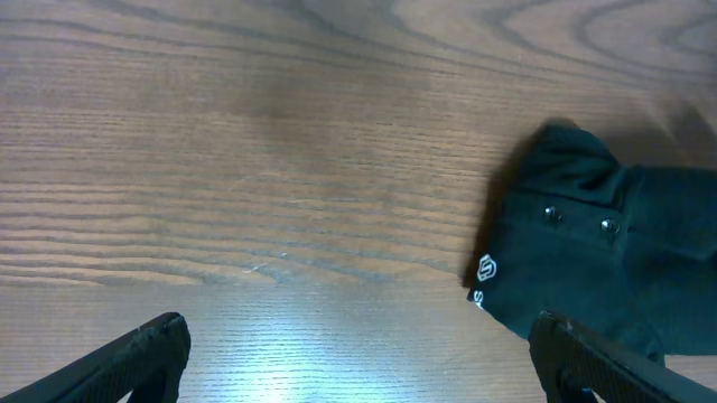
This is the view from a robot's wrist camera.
Q: what is distance of the point at <225, 383> to the camera
(A) 29.7 centimetres
(B) 17.5 centimetres
A: (A) 29.7 centimetres
Q: For this image, determine the depth of the point at <490, 64>.
(A) 52.2 centimetres
(B) 35.1 centimetres
A: (B) 35.1 centimetres
Q: From the camera, how far is the point at <9, 76>?
(A) 29.1 centimetres
(B) 6.1 centimetres
(C) 13.3 centimetres
A: (A) 29.1 centimetres
Q: Between the point at <9, 76> and the point at <225, 316>, what's the distance?
(A) 26.0 centimetres
(B) 13.6 centimetres
(C) 95.4 centimetres
(D) 49.8 centimetres
A: (A) 26.0 centimetres
Q: Straight-line distance, the point at <378, 34> to the point at <197, 371>?
(A) 33.3 centimetres
(B) 14.0 centimetres
(C) 21.6 centimetres
(D) 51.3 centimetres
A: (A) 33.3 centimetres
Q: depth from camera for the point at <496, 62>
(A) 50.6 centimetres
(B) 17.1 centimetres
(C) 35.2 centimetres
(D) 24.5 centimetres
A: (C) 35.2 centimetres
Q: So how far away from us is the point at <197, 371> in this picture?
(A) 29.5 centimetres
(B) 44.8 centimetres
A: (A) 29.5 centimetres
